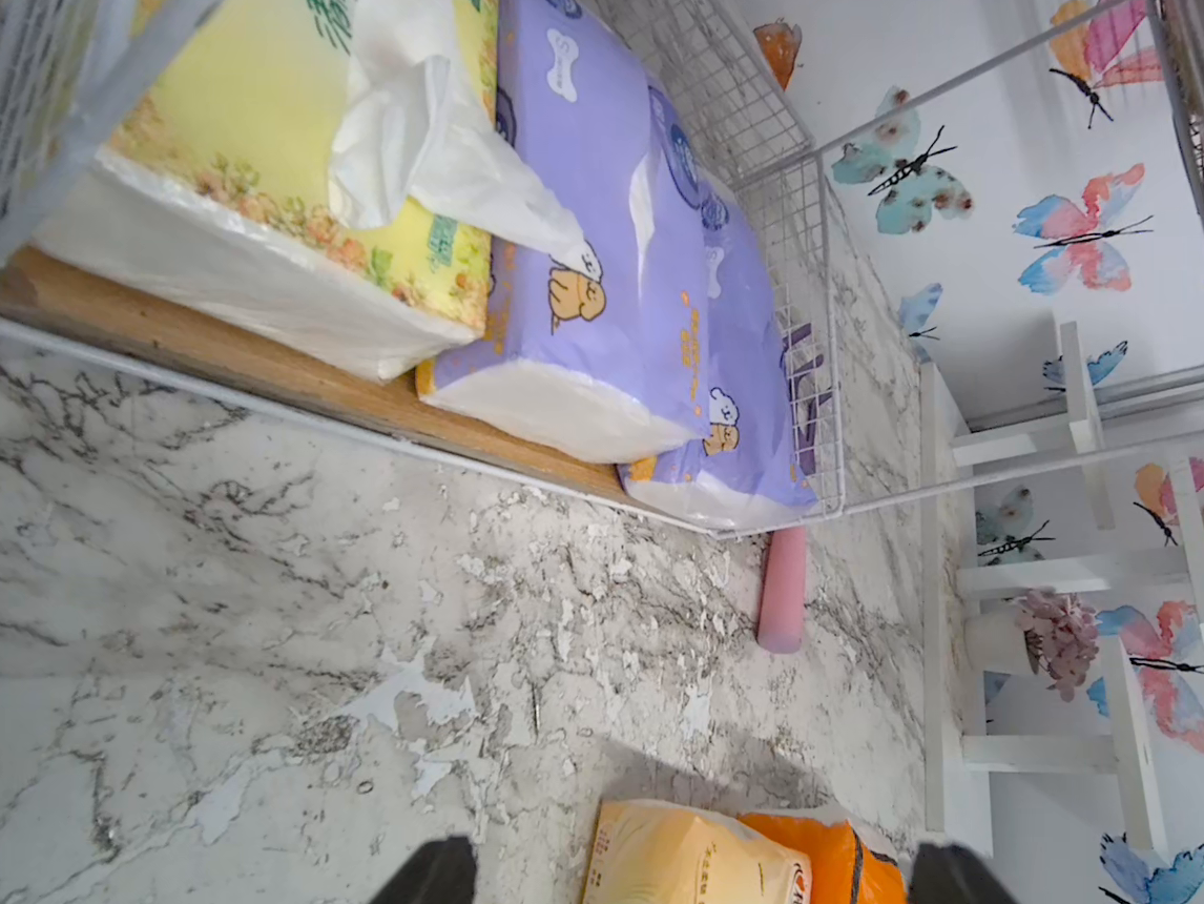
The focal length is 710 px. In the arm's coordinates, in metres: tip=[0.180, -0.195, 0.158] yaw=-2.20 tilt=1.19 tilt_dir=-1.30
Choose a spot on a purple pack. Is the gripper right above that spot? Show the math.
Purple pack: pixel (581, 373)
Where the gripper would land: (173, 822)
Error right in the picture ≈ 0.054 m
Error up in the picture ≈ 0.116 m
Picture right, in the arm's axes = (cos(yaw), sin(yaw)) = (cos(-2.20), sin(-2.20)) = (-0.589, -0.808)
Picture up, in the arm's axes = (-sin(yaw), cos(yaw)) = (0.808, -0.589)
Move = error right * picture right + error up * picture up = 0.054 * (-0.589, -0.808) + 0.116 * (0.808, -0.589) = (0.062, -0.112) m
Goal = tip + move = (0.180, -0.195) + (0.062, -0.112) = (0.242, -0.307) m
Length of the move = sqrt(0.062^2 + (-0.112)^2) = 0.128 m
Lined up (within 0.02 m)? 0.128 >= 0.02, so no
